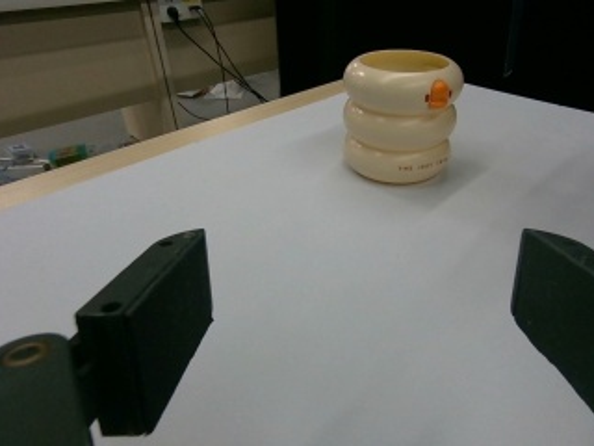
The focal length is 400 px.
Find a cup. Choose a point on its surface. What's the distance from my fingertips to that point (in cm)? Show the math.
Where the fingertips would meet: at (364, 249), depth: about 11.4 cm
Cup: at (403, 82), depth: about 31.5 cm
Forward = object depth - fingertip depth = 31.5 - 11.4 = 20.1 cm
Right of the fingertips: about 4.8 cm
Down from the fingertips: about -11.8 cm
Distance = sqrt(forward^2 + right^2 + down^2) = sqrt(20.1^2 + 4.8^2 + (-11.8)^2) = 23.8 cm
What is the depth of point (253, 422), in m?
0.191
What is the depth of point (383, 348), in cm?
22.7
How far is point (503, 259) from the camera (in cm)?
29.0
